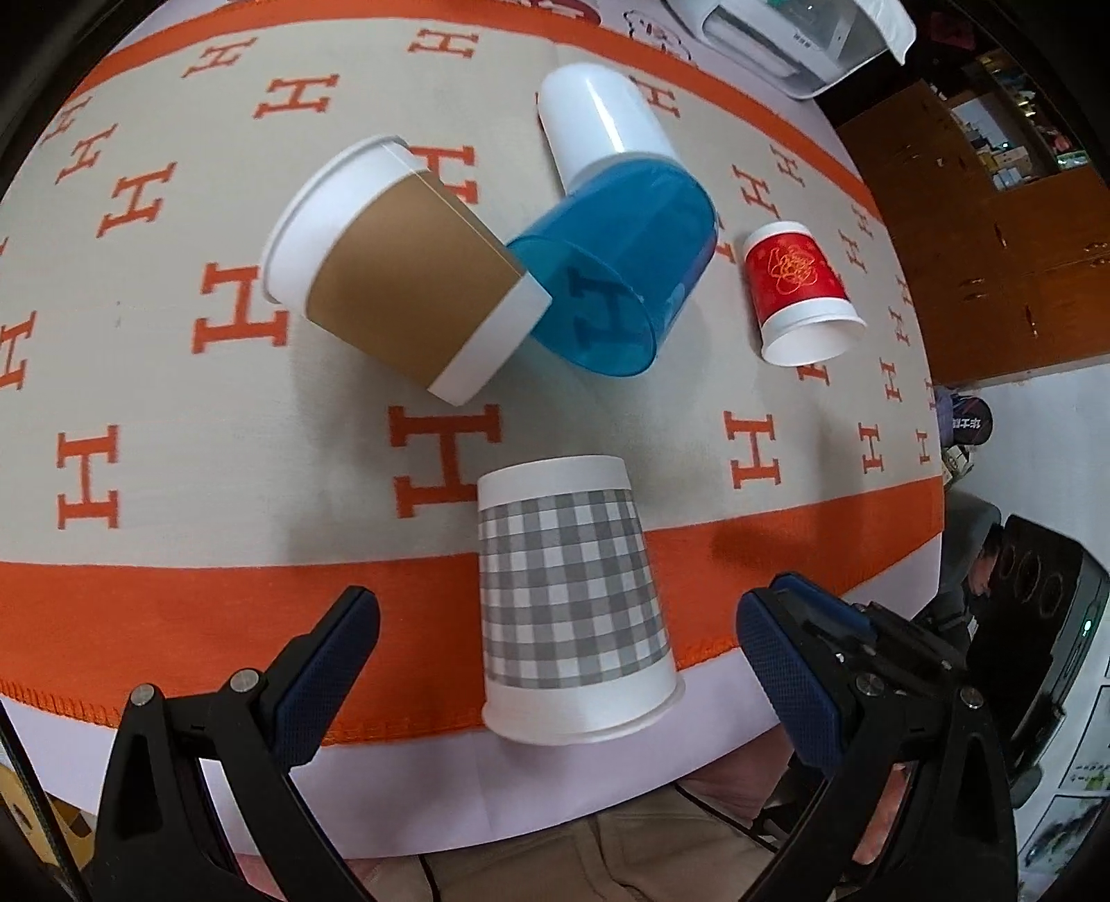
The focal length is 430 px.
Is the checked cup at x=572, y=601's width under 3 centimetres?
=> no
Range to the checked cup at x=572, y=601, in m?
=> Maybe 0.118 metres.
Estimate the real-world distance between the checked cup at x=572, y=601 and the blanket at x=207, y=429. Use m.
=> They're about 0.152 metres apart.
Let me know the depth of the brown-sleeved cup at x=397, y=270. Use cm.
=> I'd say 10.9 centimetres.
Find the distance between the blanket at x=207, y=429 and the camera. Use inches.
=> Looks like 5.0 inches.
